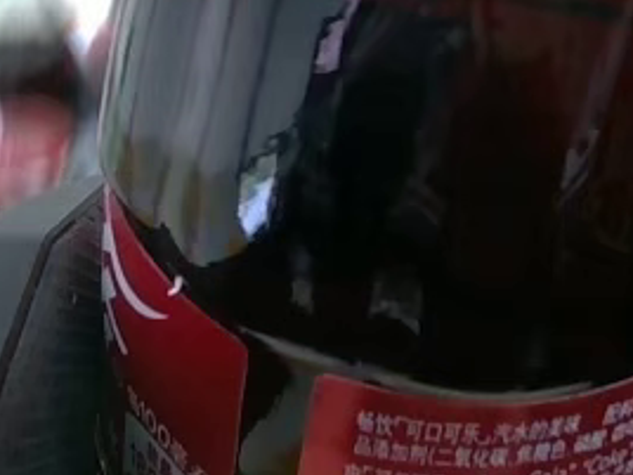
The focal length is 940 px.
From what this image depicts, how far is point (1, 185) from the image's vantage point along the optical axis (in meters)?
0.32

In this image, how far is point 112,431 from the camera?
7.8 centimetres

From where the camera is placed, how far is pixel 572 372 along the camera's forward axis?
59 mm

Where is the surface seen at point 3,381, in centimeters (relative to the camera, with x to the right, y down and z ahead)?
(-2.2, 1.0, 6.5)

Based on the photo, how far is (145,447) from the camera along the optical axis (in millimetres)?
72

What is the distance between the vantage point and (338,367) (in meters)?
0.06

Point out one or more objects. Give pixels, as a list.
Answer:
- bottle (475, 154)

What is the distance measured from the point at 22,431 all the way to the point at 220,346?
0.02 meters

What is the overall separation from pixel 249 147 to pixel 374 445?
2.0 cm

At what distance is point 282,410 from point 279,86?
21 mm

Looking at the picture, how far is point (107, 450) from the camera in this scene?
80 millimetres

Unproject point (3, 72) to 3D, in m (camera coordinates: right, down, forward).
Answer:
(-0.102, -0.054, 0.299)

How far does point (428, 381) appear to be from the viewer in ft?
0.19

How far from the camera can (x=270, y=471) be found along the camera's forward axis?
6.4cm
